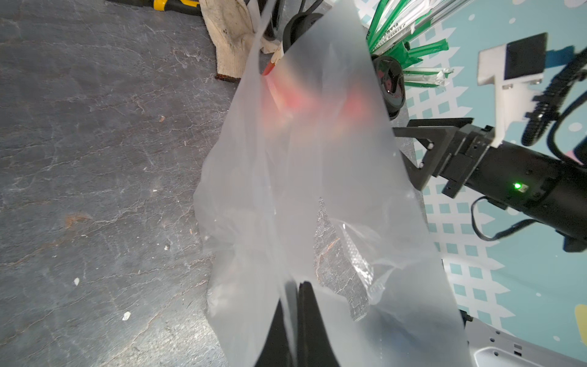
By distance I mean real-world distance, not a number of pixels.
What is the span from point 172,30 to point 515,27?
0.79 metres

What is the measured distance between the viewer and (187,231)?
271mm

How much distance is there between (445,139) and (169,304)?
355 millimetres

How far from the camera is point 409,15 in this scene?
14.52 inches

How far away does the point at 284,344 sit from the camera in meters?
0.06

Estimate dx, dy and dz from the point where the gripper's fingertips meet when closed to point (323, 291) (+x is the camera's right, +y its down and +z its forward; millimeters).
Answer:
(51, 145, 283)

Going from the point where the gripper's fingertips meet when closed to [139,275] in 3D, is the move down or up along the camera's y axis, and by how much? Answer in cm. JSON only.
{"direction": "down", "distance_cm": 5.4}

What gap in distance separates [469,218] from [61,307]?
862 millimetres

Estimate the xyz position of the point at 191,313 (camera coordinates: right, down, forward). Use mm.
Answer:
(-132, 160, 260)

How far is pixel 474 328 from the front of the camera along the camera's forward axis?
0.36 metres

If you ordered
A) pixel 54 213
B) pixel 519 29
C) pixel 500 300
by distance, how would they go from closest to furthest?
1. pixel 54 213
2. pixel 519 29
3. pixel 500 300

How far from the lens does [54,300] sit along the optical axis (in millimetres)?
198

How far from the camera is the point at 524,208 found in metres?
0.20

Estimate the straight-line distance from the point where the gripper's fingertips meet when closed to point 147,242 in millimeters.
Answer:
233

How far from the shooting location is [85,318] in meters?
0.21

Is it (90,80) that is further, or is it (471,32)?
(471,32)

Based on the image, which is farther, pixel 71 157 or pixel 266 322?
pixel 266 322

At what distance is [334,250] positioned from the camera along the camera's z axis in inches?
16.07

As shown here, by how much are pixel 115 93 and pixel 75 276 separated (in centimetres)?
19.5

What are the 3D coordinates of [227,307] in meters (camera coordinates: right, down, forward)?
(-0.093, 0.165, 0.279)

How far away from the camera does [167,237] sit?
0.844 ft

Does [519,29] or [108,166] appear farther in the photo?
[519,29]

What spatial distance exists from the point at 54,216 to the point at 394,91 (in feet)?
1.36

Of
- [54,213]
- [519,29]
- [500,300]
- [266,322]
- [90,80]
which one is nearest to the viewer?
[54,213]

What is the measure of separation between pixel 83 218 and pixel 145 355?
0.16 metres

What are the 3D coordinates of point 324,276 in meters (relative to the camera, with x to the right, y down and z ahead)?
(0.056, 0.175, 0.391)

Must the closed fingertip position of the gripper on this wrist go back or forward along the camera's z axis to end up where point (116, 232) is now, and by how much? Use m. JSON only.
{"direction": "forward", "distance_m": 0.135}
